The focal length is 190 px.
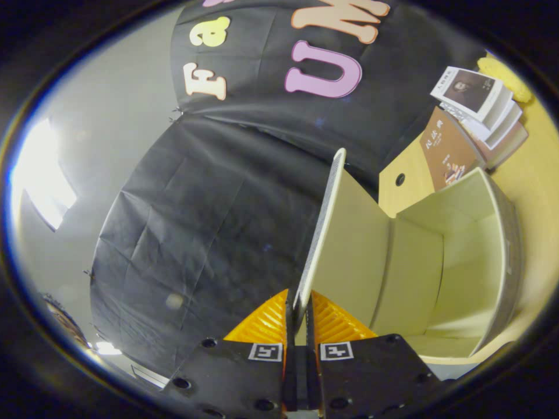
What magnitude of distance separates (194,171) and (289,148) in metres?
0.550

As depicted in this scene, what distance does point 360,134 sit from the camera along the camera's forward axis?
0.817 m

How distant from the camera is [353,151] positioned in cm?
94.0

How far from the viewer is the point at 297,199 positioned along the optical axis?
3.069ft

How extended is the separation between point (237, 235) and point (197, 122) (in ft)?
3.083

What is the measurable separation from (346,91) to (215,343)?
92.7 cm

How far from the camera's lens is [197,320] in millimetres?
634

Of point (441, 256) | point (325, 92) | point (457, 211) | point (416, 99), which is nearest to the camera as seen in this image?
point (457, 211)

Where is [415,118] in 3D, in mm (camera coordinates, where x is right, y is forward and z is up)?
(569, 579, 469)

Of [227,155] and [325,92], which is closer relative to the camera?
[325,92]

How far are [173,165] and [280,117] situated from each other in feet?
2.197

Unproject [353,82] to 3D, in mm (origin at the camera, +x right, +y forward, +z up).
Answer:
(283, 575, 614)

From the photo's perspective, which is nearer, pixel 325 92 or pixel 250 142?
pixel 325 92

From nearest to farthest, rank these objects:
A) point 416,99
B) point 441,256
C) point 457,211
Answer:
1. point 457,211
2. point 441,256
3. point 416,99

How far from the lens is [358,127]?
785mm

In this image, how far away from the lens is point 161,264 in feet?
2.366

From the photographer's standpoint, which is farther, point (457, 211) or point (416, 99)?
point (416, 99)

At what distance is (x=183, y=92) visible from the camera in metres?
0.924

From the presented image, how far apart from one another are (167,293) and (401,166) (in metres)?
1.188

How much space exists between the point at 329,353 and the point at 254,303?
75.8cm

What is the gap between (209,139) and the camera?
1059mm

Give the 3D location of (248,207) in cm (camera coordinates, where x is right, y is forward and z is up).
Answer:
(-14.7, 89.2, 1.2)

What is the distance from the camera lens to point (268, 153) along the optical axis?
1037 millimetres
